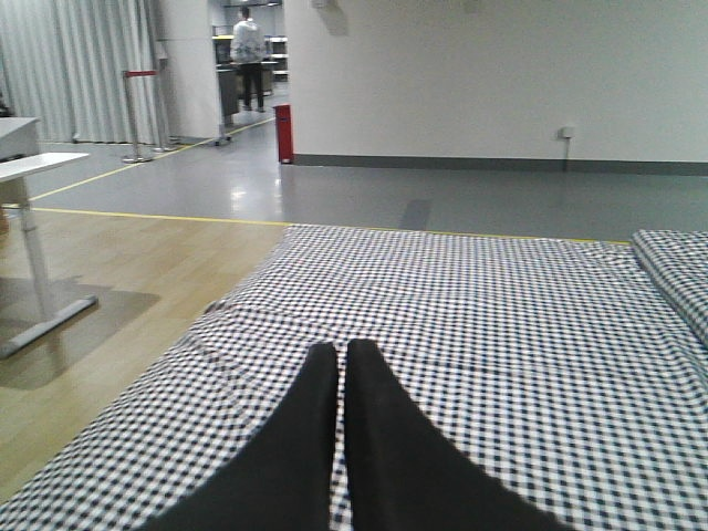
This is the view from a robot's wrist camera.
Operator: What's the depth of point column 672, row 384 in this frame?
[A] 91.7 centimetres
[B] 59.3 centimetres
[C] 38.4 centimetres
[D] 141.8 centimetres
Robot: [A] 91.7 centimetres
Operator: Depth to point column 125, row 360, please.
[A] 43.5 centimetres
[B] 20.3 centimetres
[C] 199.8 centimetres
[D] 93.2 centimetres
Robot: [C] 199.8 centimetres
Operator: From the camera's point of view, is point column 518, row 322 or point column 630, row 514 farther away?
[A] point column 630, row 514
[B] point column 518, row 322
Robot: [B] point column 518, row 322
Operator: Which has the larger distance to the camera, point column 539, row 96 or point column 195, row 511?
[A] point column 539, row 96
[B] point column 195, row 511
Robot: [A] point column 539, row 96
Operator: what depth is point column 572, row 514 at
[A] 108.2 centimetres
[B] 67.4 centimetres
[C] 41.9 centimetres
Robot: [B] 67.4 centimetres
